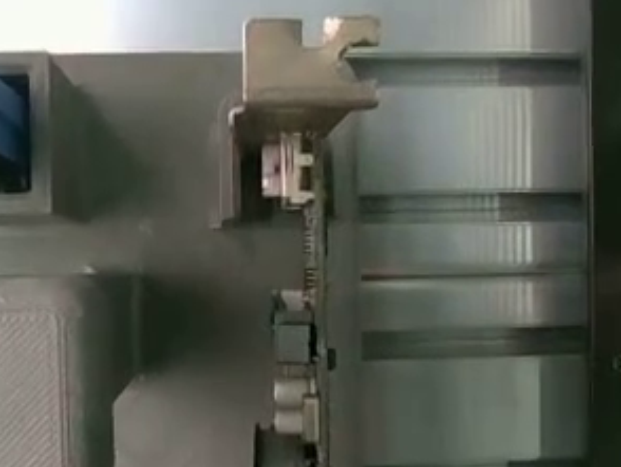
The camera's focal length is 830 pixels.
> What's the distance to pixel (x=558, y=345) from the camera position?
a. 250 mm
b. 439 mm
a
> Distance from camera to the gpu at (x=292, y=408): does it exceed 90 mm?
a. Yes
b. No
a
> In this picture, how far from the camera is the grey holder tray at (x=176, y=197)?
a. 108 mm
b. 236 mm
c. 49 mm
d. 22 mm
b
